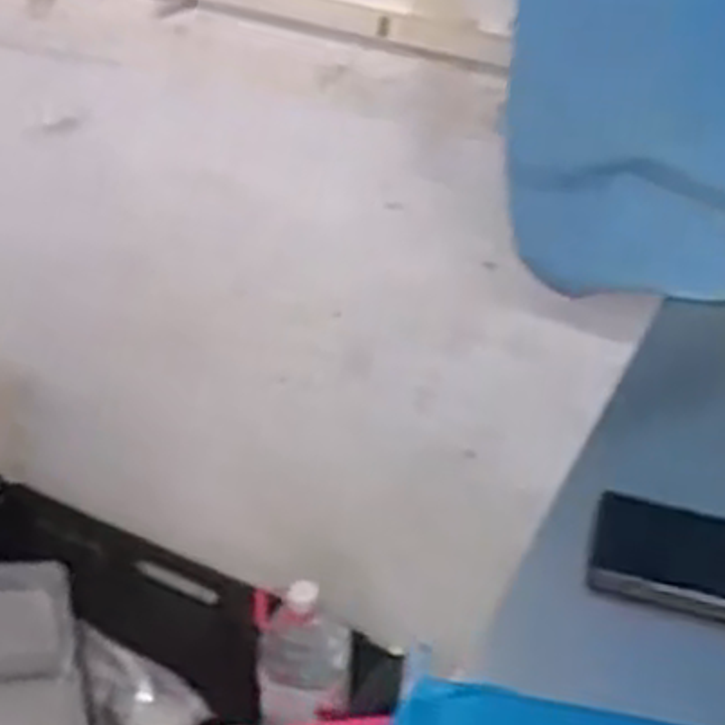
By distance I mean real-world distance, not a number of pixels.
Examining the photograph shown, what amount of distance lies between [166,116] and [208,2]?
142 mm

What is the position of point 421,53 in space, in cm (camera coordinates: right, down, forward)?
(5.3, -27.4, 112.2)

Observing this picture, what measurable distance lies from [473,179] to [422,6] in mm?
162

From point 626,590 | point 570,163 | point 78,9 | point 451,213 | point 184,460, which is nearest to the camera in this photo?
point 626,590

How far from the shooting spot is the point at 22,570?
64.38 inches

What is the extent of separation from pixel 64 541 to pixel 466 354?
2.287ft

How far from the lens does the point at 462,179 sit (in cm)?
116.0

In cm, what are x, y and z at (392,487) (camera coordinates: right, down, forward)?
(3.0, 13.1, 140.9)

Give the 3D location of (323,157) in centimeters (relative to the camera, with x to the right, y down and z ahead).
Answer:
(-3.7, -19.8, 123.5)

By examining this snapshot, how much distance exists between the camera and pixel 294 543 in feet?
4.996

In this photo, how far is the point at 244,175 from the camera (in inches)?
50.97

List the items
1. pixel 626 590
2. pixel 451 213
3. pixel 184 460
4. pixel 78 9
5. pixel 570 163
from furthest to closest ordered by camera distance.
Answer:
pixel 184 460, pixel 78 9, pixel 451 213, pixel 570 163, pixel 626 590

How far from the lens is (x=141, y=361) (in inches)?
58.73

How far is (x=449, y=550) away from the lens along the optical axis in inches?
55.58

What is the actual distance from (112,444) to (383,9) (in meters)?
0.701

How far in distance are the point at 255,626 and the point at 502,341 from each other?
53.8 cm

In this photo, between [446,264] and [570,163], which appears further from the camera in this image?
[446,264]

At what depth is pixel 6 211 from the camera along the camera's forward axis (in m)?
1.426

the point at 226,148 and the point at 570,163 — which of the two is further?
the point at 226,148

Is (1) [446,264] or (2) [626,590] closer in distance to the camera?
(2) [626,590]

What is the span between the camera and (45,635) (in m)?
1.580

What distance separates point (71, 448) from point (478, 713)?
113.1 centimetres

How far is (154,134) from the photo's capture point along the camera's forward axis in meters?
1.325
